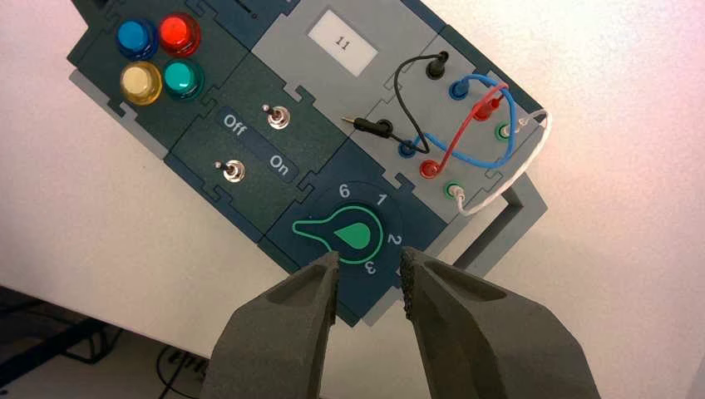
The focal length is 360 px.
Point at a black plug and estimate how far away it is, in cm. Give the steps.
Pixel: (380, 129)
Edges: (350, 118), (392, 131)
Span in the image = sqrt((392 - 350)^2 + (131 - 118)^2) = 44 px
True span: about 3.3 cm
Depth = focal length * true span / span in the image = 360 * 3.3 / 44 = 27.0 cm
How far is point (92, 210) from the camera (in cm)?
37.9
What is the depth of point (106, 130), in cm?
37.6
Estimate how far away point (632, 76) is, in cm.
34.1
